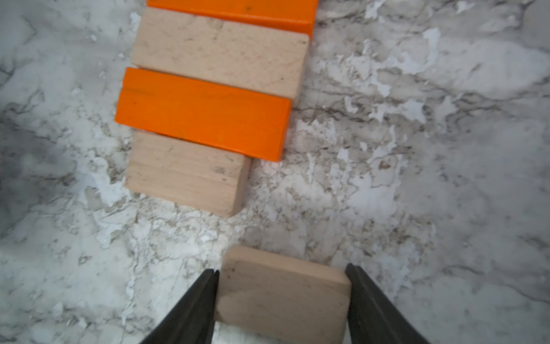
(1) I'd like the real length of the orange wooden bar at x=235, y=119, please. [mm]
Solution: I make the orange wooden bar at x=235, y=119 about 87 mm.
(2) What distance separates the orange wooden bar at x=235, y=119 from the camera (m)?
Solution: Roughly 0.090 m from the viewpoint.
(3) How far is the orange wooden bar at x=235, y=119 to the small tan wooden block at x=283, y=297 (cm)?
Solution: Around 7.6 cm.
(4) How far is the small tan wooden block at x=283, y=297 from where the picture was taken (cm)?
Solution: It's roughly 8.2 cm from the lens.
